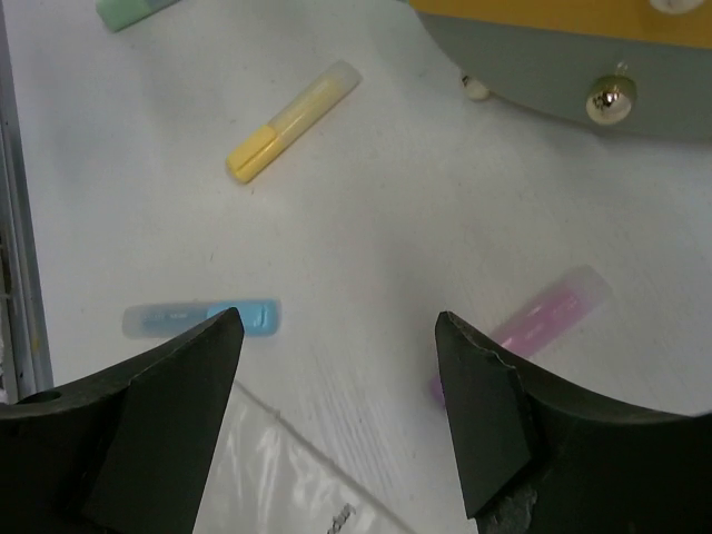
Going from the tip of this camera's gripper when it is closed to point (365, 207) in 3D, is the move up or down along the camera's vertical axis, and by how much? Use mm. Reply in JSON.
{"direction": "up", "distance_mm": 62}

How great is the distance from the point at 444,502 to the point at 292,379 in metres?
0.119

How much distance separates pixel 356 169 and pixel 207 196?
119 millimetres

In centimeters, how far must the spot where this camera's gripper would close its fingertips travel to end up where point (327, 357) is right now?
14.2

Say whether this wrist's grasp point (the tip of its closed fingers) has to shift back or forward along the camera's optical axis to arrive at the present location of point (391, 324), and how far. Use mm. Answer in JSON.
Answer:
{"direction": "forward", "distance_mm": 131}

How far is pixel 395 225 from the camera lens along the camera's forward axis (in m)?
0.294

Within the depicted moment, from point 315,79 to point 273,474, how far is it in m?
0.285

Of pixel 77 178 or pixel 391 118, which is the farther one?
pixel 77 178

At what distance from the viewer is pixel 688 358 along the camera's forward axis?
237 millimetres

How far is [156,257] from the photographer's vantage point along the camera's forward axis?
13.23 inches

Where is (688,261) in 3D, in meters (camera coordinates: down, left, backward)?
(-0.007, -0.190, -0.247)

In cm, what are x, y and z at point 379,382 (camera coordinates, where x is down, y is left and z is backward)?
(6.8, -1.5, -27.4)

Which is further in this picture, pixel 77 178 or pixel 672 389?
pixel 77 178

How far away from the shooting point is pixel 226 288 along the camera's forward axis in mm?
315

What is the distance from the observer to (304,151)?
1.064 feet

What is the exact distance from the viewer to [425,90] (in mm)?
311

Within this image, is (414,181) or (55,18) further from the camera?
(55,18)

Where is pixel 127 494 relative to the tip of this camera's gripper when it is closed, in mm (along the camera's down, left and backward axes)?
(23, 35, 71)

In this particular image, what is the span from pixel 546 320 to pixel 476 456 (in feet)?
0.544

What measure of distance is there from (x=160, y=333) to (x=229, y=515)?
0.131 metres

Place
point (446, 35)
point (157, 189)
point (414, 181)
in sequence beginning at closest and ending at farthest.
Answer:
point (446, 35) < point (414, 181) < point (157, 189)

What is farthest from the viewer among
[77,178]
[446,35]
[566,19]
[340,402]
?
[77,178]

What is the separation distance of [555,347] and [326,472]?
6.18 inches

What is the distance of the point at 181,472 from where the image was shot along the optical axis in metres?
0.103

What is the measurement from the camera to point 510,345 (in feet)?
0.819

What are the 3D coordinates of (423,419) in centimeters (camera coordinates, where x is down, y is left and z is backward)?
(8.9, -4.0, -26.3)

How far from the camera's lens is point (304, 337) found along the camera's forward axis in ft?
0.961
